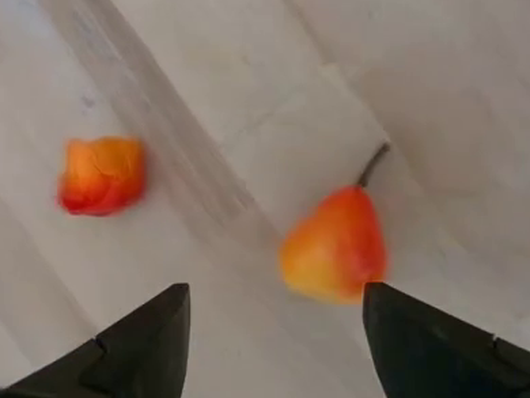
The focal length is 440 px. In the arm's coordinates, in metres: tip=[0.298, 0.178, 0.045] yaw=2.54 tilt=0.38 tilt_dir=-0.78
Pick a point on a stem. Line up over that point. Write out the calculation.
Stem: pixel (383, 150)
Going straight down, the gripper lands at: (292, 274)
Error right in the picture ≈ 0.020 m
Error up in the picture ≈ 0.032 m
Picture right, in the arm's axes = (cos(yaw), sin(yaw)) = (cos(2.54), sin(2.54)) = (-0.824, 0.566)
Picture up, in the arm's axes = (-sin(yaw), cos(yaw)) = (-0.566, -0.824)
Move = error right × picture right + error up × picture up = 0.020 × (-0.824, 0.566) + 0.032 × (-0.566, -0.824) = (-0.035, -0.015) m
New position = tip + move = (0.298, 0.178) + (-0.035, -0.015) = (0.263, 0.163) m
Length of the move = √((-0.035)² + (-0.015)²) = 0.038 m
Already lined up (within 0.02 m)? 0.038 ≥ 0.02, so no
